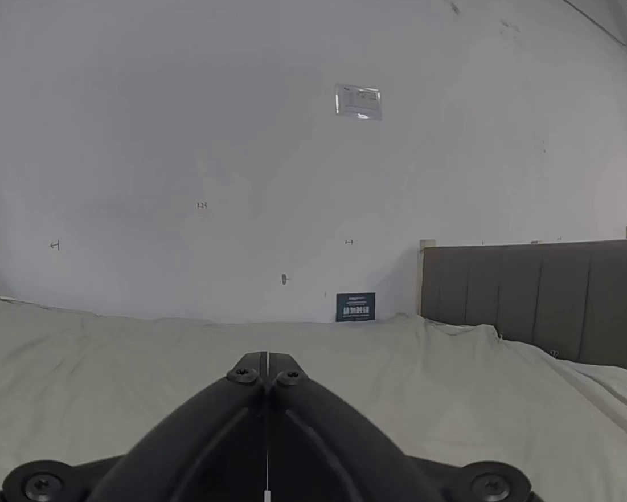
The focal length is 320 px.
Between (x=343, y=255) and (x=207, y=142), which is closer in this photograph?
(x=207, y=142)

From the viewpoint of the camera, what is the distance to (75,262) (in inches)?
42.69

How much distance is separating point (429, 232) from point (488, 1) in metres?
1.81

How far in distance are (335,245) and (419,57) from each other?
1.10 metres

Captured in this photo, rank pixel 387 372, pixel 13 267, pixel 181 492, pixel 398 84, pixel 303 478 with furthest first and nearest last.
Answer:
pixel 398 84 > pixel 13 267 > pixel 387 372 > pixel 303 478 > pixel 181 492

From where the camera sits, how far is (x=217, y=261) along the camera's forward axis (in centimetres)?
123.2

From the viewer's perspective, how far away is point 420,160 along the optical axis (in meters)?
1.45

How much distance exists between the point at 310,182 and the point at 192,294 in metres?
0.66

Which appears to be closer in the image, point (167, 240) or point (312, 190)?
point (167, 240)

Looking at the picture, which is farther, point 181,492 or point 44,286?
point 44,286

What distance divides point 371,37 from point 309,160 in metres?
0.77

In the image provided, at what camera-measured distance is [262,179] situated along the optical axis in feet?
4.18

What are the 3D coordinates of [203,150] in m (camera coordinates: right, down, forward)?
(-0.444, -0.404, 1.212)

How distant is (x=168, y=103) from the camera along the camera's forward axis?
1171 millimetres

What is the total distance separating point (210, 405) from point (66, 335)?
3.111 feet

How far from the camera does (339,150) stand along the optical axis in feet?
4.44

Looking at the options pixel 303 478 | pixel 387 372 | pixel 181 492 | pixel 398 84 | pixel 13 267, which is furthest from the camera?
pixel 398 84

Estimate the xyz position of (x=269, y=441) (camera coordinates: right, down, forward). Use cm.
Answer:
(-1.2, 6.2, 9.4)

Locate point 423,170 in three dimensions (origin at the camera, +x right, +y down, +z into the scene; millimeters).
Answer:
(527, -365, 1454)

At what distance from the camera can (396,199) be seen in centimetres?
141.7

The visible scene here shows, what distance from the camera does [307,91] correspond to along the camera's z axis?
1.32 meters

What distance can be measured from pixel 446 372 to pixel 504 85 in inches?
71.15

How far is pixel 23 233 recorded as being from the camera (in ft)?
3.33
